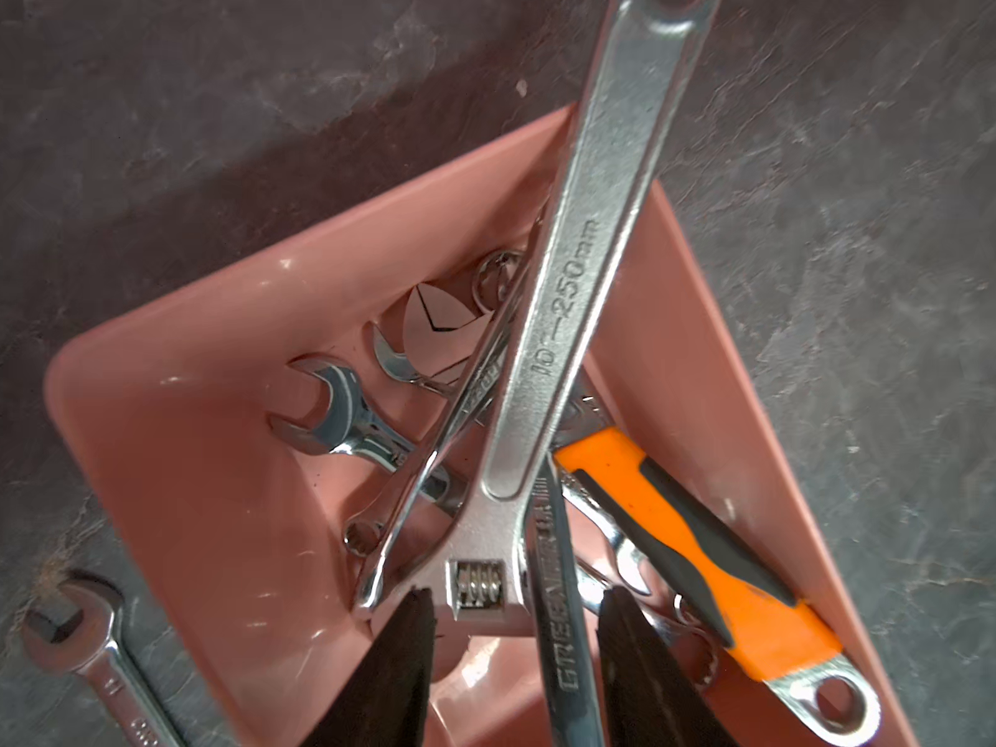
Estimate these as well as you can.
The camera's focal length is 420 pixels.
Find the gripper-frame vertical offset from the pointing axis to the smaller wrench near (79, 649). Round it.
down by 7 cm

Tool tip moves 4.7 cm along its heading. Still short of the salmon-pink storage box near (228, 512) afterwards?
no

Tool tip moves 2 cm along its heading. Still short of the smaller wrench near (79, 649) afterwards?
yes

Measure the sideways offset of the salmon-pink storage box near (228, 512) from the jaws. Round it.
left by 9 cm

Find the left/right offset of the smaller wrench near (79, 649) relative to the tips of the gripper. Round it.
left by 17 cm

